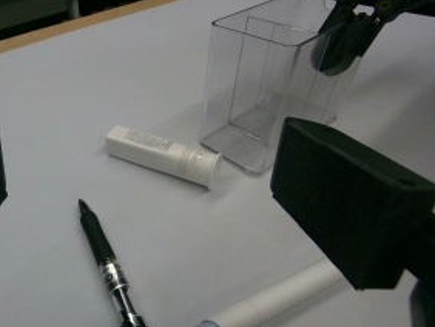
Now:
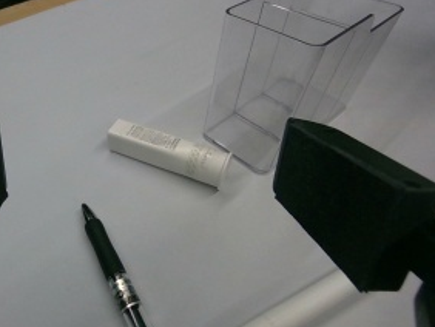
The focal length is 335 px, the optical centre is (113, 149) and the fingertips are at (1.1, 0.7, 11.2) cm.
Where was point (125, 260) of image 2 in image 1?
[116, 248]
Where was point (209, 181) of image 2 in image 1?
[199, 180]
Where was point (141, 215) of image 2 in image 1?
[134, 210]
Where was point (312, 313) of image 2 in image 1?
[295, 297]
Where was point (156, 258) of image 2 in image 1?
[147, 248]
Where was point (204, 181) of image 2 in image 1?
[195, 181]
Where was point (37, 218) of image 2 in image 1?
[36, 212]
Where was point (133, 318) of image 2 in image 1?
[122, 298]
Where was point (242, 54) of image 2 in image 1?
[229, 62]
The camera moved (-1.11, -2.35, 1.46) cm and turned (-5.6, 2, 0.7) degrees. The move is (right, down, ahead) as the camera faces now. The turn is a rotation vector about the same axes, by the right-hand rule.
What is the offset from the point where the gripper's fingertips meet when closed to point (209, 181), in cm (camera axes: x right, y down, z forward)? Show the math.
Same point in image 1: (199, 180)
Lens distortion: small
With the camera's turn undone = (199, 180) rotated by (5.6, -2, -0.7) degrees = (186, 146)
Disparity in y = 146 − 181 = -35 px
Pixels from centre = 146 − 149 = -3 px
Depth = (focal length × move down − pixels from centre × move ahead) ÷ disparity = (335 × (-2.35) − (-3) × 1.46) ÷ (-35) = (-787.25 − (-4.38)) ÷ (-35) = -782.87 ÷ (-35) = 22.4 cm
Right of the camera = (x − centre x) × depth ÷ focal length = (209 − 113) × 22.4 ÷ 335 = 6.4 cm
Down from the camera = (y − centre y) × depth ÷ focal length = (181 − 149) × 22.4 ÷ 335 = 2.1 cm
From the fingertips = (right, down, depth) − fingertips = (6.4, 2.1, 22.4) − (1.1, 0.7, 11.2) = (5.3, 1.4, 11.2) cm
Would the fingertips close on that exact spot? no
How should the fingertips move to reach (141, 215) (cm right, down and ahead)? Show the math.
Same point in image 1: (134, 210)
Lens distortion: small
With the camera's turn undone = (134, 210) rotated by (5.6, -2, -0.7) degrees = (123, 176)
Disparity in y = 176 − 215 = -39 px
Pixels from centre = 176 − 149 = 27 px
Depth = (focal length × move down − pixels from centre × move ahead) ÷ disparity = (335 × (-2.35) − 27 × 1.46) ÷ (-39) = (-787.25 − 39.42) ÷ (-39) = -826.67 ÷ (-39) = 21.2 cm
Right of the camera = (x − centre x) × depth ÷ focal length = (141 − 113) × 21.2 ÷ 335 = 1.8 cm
Down from the camera = (y − centre y) × depth ÷ focal length = (215 − 149) × 21.2 ÷ 335 = 4.2 cm
From the fingertips = (right, down, depth) − fingertips = (1.8, 4.2, 21.2) − (1.1, 0.7, 11.2) = (0.7, 3.5, 10.0) cm
Would the fingertips close on that exact spot? no
